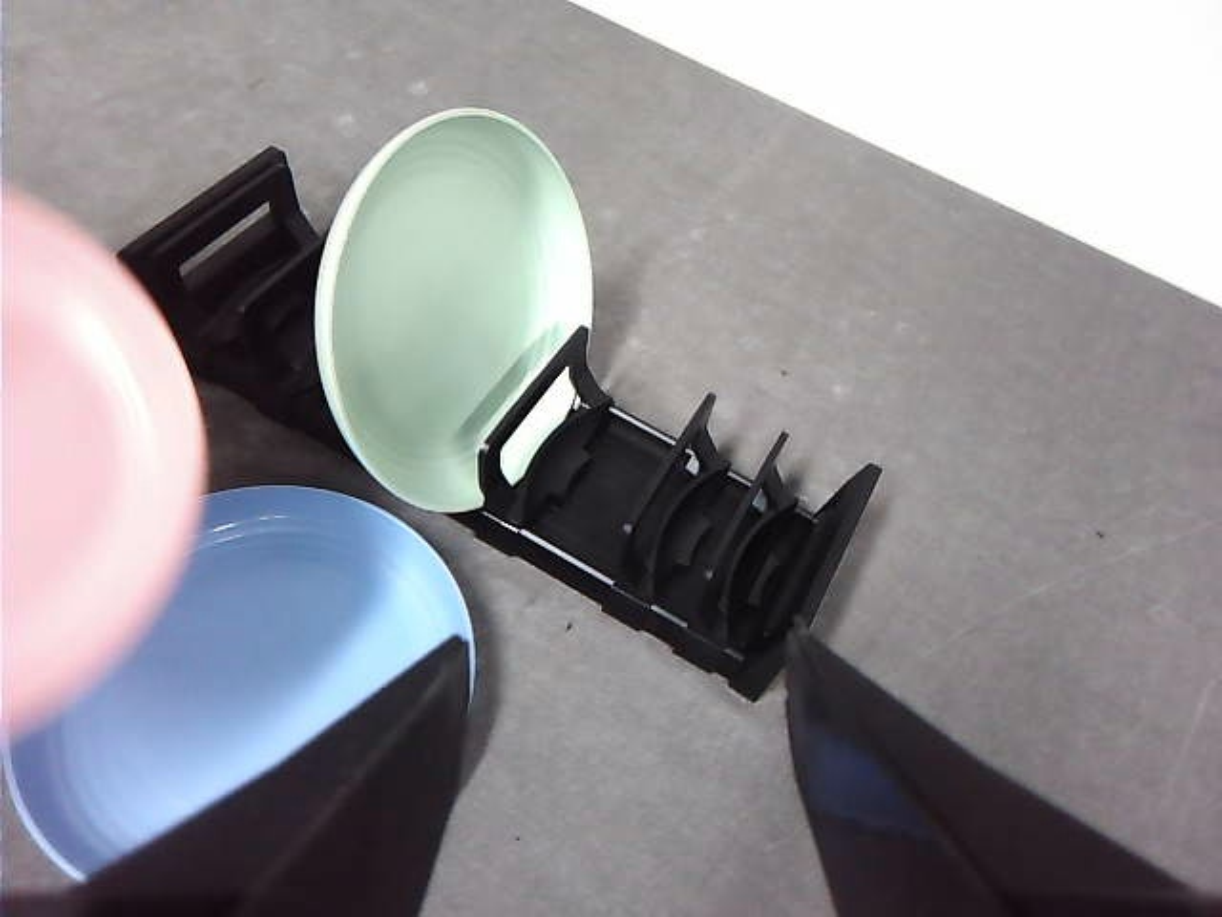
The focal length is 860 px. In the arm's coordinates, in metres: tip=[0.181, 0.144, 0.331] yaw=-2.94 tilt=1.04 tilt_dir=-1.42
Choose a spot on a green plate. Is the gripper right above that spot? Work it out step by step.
Green plate: pixel (451, 298)
Where the gripper would land: below the picture
Error right in the picture ≈ -0.076 m
Error up in the picture ≈ 0.290 m
Picture right, in the arm's axes = (cos(yaw), sin(yaw)) = (cos(-2.94), sin(-2.94)) = (-0.980, -0.200)
Picture up, in the arm's axes = (-sin(yaw), cos(yaw)) = (0.200, -0.980)
Move = error right × picture right + error up × picture up = -0.076 × (-0.980, -0.200) + 0.290 × (0.200, -0.980) = (0.132, -0.269) m
New position = tip + move = (0.181, 0.144) + (0.132, -0.269) = (0.313, -0.125) m
Distance to move = √(0.132² + (-0.269)²) = 0.300 m
Lined up (within 0.02 m)? 0.300 ≥ 0.02, so no
